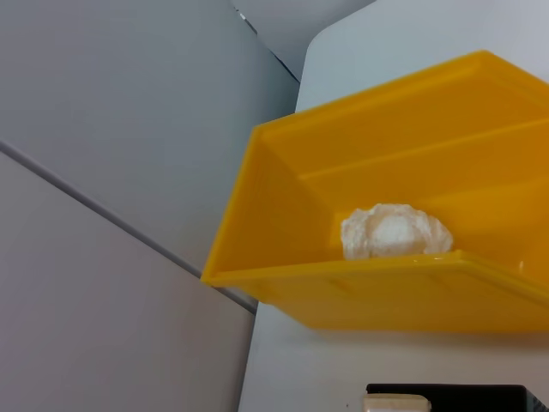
Input: camera distance: the spot at (182, 111) less than the spot at (329, 346)? Write 1 for yes and 0 for no.
Output: 0
Input: What is the distance between the camera and the spot at (257, 328) in millimeters? Roughly is fine. Digits only.
Output: 467
Input: how far away is the spot at (367, 288) from the camera in this shot
(in millimeters) Roughly is fine. Digits only.
Output: 302
Input: how far away is the spot at (49, 145) from the camera in this shot
(in millimeters) Roughly is fine. Digits only.
Output: 367
Input: Does the spot at (99, 123) fall at a range of less than 600 millimeters from the camera? Write 1 for yes and 0 for no.
Output: 1
Input: What's the z-distance of the spot at (89, 223) from the camera in millimeters? Roughly is fine. Digits only.
Output: 373
